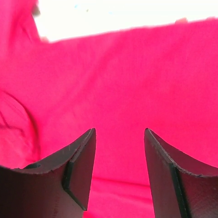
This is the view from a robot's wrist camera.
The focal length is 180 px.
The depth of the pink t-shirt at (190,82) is 21 centimeters.
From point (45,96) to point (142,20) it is 19 centimeters.
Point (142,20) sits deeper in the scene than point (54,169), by 16 centimeters.
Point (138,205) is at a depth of 25 centimeters.
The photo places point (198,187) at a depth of 5 centimeters.
